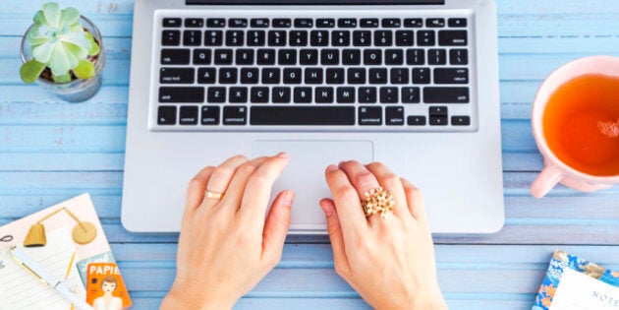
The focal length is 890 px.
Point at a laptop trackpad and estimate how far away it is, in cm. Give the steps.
Location: (310, 173)
Endpoints: (291, 231), (334, 141)
Apparent size = √((334 - 291)² + (231 - 141)²) = 100 px
Actual size ≈ 8.7 cm
Depth = focal length · actual size / apparent size = 890 · 8.7 / 100 = 77.4 cm
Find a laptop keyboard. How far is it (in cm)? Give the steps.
Location: (312, 73)
Endpoints: (153, 67), (472, 73)
Apparent size = √((472 - 153)² + (73 - 67)²) = 319 px
Actual size ≈ 28.0 cm
Depth = focal length · actual size / apparent size = 890 · 28.0 / 319 = 78.1 cm
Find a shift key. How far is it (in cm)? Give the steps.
Location: (182, 94)
Endpoints: (159, 94), (203, 94)
Apparent size = 203 - 159 = 44 px
Actual size ≈ 3.9 cm
Depth = focal length · actual size / apparent size = 890 · 3.9 / 44 = 78.9 cm
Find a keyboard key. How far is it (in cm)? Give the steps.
Location: (303, 115)
Endpoints: (250, 114), (354, 115)
Apparent size = √((354 - 250)² + (115 - 114)²) = 104 px
Actual size ≈ 9.1 cm
Depth = focal length · actual size / apparent size = 890 · 9.1 / 104 = 77.9 cm
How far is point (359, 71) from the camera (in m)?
0.781
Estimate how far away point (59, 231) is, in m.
0.775
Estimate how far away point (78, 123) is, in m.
0.805
